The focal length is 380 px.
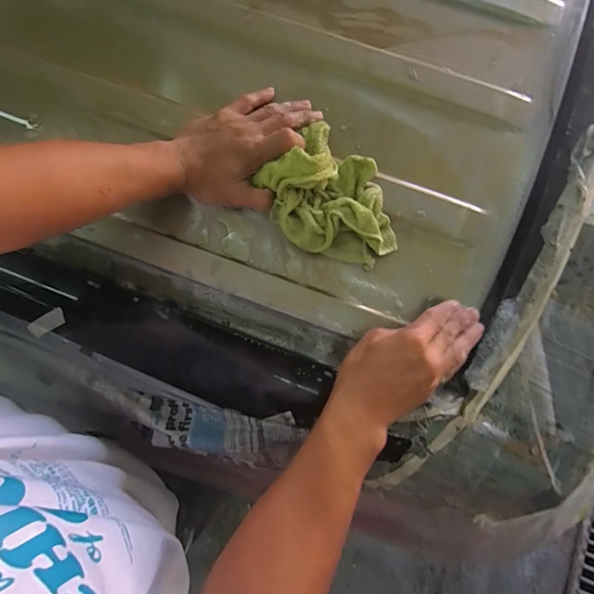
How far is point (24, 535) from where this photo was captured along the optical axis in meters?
0.230

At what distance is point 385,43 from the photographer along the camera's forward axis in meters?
0.446

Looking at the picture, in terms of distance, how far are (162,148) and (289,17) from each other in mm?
245

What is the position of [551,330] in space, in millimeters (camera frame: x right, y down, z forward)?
(274, 35, 401)

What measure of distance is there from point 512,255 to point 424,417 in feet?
0.663

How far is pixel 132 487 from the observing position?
18.31 inches

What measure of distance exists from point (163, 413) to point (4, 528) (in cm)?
23.6

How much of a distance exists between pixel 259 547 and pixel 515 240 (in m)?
0.389

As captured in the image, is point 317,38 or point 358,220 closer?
point 358,220

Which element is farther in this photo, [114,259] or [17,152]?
[114,259]

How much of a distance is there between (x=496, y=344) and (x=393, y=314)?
112mm

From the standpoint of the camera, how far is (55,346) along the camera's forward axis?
47.7 centimetres

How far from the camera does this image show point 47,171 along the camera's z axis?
31.2 cm

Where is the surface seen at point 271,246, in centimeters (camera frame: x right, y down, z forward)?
(-2.7, -5.8, 43.0)

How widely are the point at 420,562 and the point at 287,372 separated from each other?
1823 mm

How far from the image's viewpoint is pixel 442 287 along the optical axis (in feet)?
1.350

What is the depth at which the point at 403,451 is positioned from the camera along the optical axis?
1.331 feet

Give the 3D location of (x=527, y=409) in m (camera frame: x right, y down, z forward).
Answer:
(0.238, 0.115, 0.392)

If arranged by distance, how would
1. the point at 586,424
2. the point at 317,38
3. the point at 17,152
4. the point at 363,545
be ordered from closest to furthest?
the point at 17,152, the point at 586,424, the point at 317,38, the point at 363,545

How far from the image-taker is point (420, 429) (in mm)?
396

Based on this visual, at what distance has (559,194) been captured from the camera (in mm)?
413

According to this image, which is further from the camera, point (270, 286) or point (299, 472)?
point (270, 286)

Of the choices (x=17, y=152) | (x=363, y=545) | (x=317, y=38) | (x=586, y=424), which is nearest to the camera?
(x=17, y=152)
